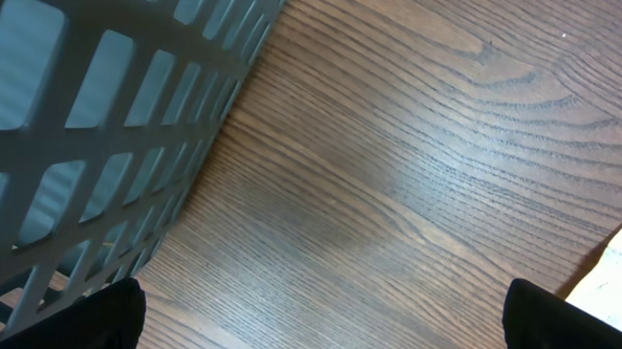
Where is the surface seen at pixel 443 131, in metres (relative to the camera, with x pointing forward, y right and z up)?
(0.235, 0.092, 0.030)

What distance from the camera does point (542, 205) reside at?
23.3cm

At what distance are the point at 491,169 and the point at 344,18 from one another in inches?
5.77

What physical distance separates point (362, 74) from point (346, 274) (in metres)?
0.15

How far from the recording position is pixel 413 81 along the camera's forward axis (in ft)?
0.77

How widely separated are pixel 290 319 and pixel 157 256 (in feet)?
0.38

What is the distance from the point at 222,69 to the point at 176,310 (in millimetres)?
203

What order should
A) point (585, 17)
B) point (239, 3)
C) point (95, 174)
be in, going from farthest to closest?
point (585, 17), point (239, 3), point (95, 174)

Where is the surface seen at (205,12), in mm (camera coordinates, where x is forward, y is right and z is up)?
(124, -38, 59)

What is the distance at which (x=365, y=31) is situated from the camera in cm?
23.4

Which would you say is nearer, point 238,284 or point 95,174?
point 95,174

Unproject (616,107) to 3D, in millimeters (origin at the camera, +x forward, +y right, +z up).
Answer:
(220, 204, 45)

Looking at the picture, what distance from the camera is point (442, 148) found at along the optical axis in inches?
9.32

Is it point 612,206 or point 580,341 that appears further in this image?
point 612,206

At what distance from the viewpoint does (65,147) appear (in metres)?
0.09

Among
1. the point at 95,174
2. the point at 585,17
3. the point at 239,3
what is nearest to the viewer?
the point at 95,174

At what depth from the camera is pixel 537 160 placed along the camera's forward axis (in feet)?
0.75

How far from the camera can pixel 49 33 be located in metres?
0.26

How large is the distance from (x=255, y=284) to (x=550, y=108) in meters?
0.25

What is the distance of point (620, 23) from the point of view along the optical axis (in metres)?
0.21

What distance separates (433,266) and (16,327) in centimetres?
23.1

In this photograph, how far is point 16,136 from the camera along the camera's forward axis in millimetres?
72

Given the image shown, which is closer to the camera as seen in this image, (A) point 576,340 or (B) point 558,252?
(A) point 576,340
